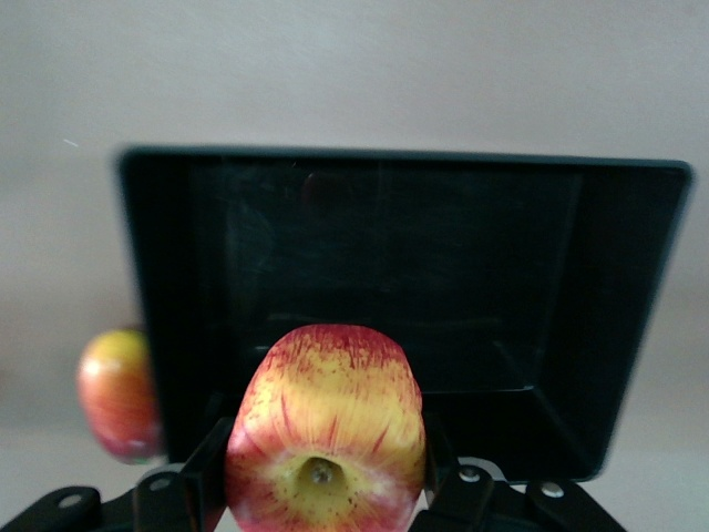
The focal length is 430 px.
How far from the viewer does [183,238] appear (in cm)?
30.4

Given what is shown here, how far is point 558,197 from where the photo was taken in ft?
1.129

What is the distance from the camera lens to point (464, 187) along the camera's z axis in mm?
335

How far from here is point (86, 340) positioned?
361mm

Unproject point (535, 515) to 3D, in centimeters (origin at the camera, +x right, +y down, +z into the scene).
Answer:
(4.2, 5.8, 10.1)

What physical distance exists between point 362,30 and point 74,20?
0.615ft

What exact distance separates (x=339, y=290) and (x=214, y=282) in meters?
0.102

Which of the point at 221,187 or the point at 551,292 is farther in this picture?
the point at 551,292

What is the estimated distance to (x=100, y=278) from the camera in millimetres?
343

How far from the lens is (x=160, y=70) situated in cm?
29.1

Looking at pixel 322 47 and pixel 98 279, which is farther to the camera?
pixel 98 279

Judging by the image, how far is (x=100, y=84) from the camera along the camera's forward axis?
0.291 metres

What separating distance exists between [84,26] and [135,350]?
227 millimetres

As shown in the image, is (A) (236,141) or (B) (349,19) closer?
(B) (349,19)

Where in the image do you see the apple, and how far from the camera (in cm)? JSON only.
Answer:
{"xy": [325, 432], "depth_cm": 12.2}

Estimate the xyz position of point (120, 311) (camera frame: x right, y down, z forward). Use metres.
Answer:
(-0.198, 0.034, 0.355)

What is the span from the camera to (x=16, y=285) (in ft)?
1.111

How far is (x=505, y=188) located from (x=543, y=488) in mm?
271
